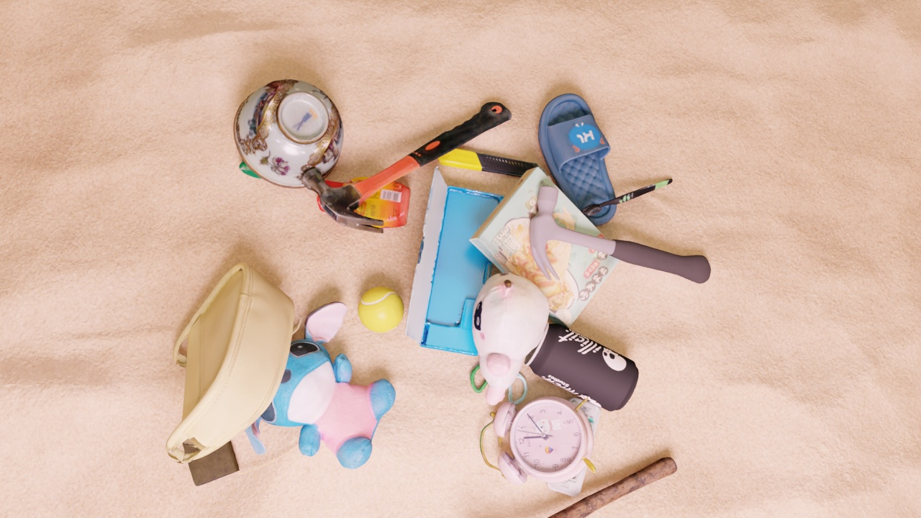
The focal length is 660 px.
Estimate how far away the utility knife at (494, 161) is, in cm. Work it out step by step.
Edge pixels: (441, 156), (530, 169)
Physical size parallel to the image plane ≈ 13.9 cm
Size in the image = √((530 - 441)² + (169 - 156)²) = 90 px
Distance = focal length × physical size / size in the image = 660 × 13.9 / 90 = 101.9 cm
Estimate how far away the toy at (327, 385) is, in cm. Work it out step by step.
Edge pixels: (340, 302), (262, 454)
Physical size parallel to the image plane ≈ 23.2 cm
Size in the image = √((340 - 262)² + (454 - 302)²) = 171 px
Distance = focal length × physical size / size in the image = 660 × 23.2 / 171 = 89.5 cm
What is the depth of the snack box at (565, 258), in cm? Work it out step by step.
Edge pixels: (501, 200), (601, 286)
Physical size parallel to the image plane ≈ 19.2 cm
Size in the image = √((601 - 501)² + (286 - 200)²) = 132 px
Distance = focal length × physical size / size in the image = 660 × 19.2 / 132 = 96.0 cm
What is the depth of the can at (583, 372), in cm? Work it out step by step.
Edge pixels: (538, 345), (632, 392)
Physical size parallel to the image plane ≈ 15.0 cm
Size in the image = √((632 - 538)² + (392 - 345)²) = 105 px
Distance = focal length × physical size / size in the image = 660 × 15.0 / 105 = 94.3 cm
